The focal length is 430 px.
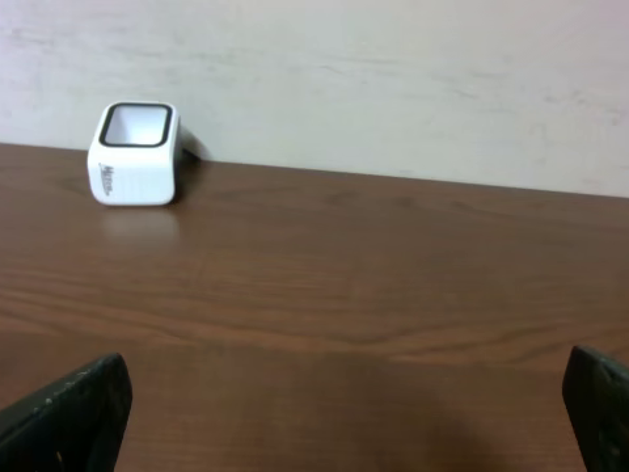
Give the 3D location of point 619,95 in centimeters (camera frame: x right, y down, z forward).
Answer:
(40.2, -18.6, 52.9)

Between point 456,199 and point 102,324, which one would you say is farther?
point 456,199

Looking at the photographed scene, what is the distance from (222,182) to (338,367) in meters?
0.330

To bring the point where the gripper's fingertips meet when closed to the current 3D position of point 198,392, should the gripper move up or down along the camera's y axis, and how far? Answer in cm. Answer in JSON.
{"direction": "down", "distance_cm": 6.8}

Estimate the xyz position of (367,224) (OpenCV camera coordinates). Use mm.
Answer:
(62, -13, 484)

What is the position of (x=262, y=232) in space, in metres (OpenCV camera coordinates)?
(-0.054, -0.003, 0.460)

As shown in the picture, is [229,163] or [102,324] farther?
[229,163]

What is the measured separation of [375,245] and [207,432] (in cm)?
25.0

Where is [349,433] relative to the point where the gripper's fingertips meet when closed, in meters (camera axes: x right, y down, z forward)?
(0.015, 0.087, 0.166)

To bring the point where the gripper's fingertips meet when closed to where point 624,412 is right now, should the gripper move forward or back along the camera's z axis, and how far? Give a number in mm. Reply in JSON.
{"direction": "back", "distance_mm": 22}

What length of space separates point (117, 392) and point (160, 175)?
1.363ft

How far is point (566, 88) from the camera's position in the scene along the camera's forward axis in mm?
531

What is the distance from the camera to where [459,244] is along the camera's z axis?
45.7 centimetres

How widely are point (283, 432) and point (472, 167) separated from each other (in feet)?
1.528

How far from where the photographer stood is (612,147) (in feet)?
1.845

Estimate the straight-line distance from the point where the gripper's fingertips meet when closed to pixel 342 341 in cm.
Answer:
23.7

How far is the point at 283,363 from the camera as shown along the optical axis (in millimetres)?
306

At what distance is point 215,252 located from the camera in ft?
1.393

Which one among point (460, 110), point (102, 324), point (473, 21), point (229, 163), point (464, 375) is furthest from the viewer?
point (229, 163)

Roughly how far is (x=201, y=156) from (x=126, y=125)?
4.81 inches

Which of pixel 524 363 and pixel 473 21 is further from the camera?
pixel 473 21

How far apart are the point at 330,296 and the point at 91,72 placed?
0.451 m

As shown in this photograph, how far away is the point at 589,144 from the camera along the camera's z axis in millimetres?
563

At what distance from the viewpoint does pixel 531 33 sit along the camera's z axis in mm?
504

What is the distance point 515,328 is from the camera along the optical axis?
34.5cm

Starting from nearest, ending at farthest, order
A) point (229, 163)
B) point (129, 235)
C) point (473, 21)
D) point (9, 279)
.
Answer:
point (9, 279)
point (129, 235)
point (473, 21)
point (229, 163)

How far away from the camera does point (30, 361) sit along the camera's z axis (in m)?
0.302
